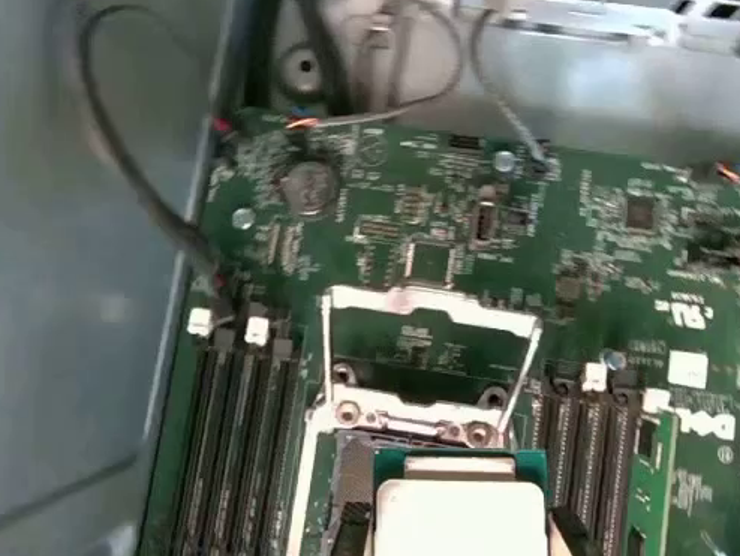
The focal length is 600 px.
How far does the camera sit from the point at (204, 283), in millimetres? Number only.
221

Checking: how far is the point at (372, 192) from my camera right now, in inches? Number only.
8.9

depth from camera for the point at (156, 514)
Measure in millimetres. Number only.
219

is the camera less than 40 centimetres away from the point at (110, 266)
Yes.

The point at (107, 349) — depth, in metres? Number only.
0.188

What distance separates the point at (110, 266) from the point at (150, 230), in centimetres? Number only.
2.3

